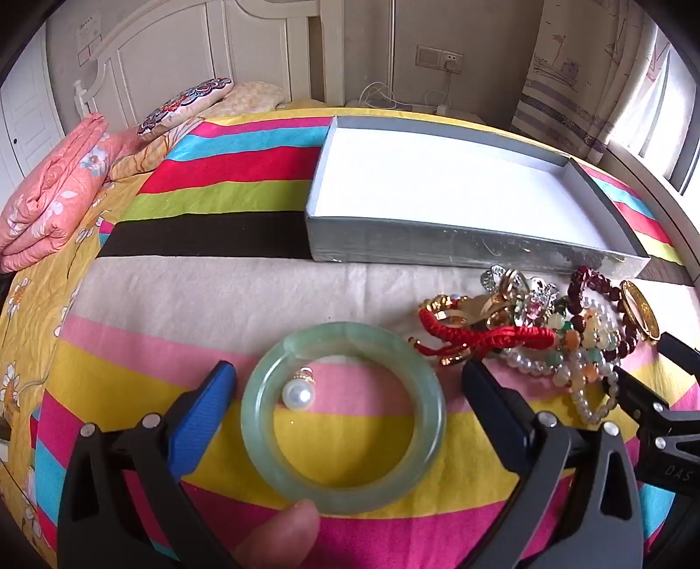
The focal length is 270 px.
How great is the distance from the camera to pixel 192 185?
0.22m

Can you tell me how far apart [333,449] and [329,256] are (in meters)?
0.10

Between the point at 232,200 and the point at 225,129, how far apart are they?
8.06 inches

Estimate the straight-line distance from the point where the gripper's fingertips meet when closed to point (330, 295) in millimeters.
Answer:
34

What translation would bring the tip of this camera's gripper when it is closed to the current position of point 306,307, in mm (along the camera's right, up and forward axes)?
(-21, 25, 5)

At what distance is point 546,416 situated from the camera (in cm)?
6.1

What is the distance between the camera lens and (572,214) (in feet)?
0.63

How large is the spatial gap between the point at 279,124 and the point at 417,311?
309 mm

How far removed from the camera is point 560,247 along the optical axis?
0.13 metres

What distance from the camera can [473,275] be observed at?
0.15 meters

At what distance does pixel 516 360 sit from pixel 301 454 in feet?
0.35

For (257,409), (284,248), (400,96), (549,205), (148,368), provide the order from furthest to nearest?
(400,96), (549,205), (284,248), (148,368), (257,409)

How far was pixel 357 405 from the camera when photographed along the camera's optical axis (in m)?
0.11

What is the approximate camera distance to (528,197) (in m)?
0.20

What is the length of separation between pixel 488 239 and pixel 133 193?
83.7 centimetres

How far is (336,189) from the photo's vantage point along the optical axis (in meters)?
0.19

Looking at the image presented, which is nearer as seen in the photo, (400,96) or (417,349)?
(417,349)

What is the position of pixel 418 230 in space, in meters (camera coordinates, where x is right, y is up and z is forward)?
(0.034, 0.029, 0.128)

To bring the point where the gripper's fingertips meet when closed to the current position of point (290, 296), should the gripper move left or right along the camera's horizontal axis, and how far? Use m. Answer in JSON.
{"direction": "left", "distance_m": 0.031}

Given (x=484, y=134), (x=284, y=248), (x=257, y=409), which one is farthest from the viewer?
(x=484, y=134)

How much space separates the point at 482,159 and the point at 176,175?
33.1 centimetres

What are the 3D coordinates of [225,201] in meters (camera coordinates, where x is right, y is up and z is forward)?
(-0.100, 0.070, 0.194)

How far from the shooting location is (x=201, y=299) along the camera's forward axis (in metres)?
0.14

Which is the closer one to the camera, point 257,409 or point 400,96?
point 257,409

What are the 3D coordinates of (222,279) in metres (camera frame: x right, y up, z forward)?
(-0.075, 0.005, 0.147)

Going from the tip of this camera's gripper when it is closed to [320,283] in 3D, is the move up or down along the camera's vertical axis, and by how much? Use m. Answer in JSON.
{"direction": "up", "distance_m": 0.037}

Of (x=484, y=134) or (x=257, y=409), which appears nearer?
(x=257, y=409)
